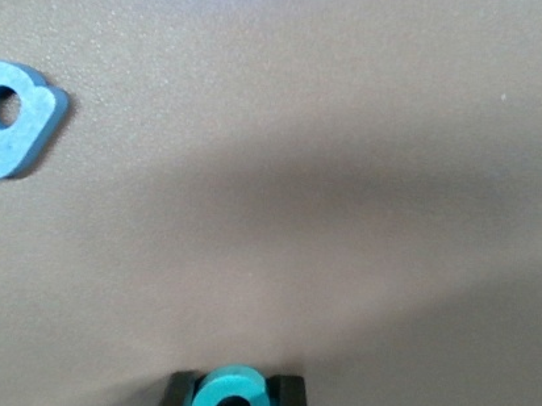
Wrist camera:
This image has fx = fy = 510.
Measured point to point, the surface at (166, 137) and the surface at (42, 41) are 4.3cm apart.
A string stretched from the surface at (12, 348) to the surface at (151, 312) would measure 4.5cm.
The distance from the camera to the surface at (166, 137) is 14.7cm.
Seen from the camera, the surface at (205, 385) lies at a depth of 15.0cm.
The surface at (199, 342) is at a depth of 15.6cm.
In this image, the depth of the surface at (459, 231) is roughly 15.2cm.
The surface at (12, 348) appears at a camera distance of 15.6cm.
